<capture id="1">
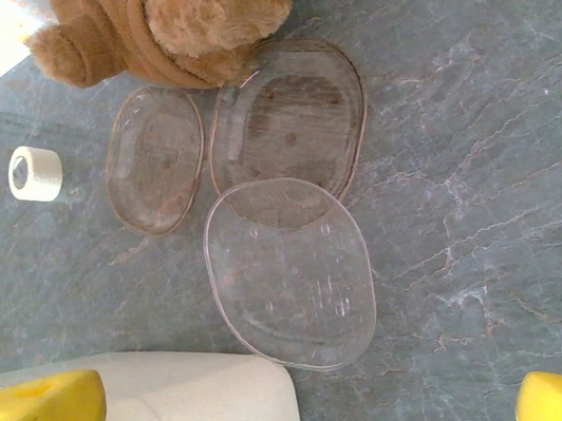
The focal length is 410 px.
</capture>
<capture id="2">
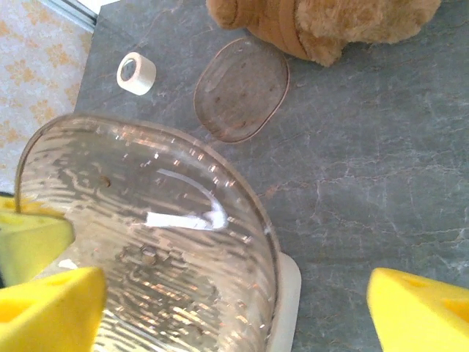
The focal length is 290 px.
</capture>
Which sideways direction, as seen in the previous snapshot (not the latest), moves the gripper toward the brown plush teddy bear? Left
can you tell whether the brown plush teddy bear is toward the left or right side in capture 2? Right
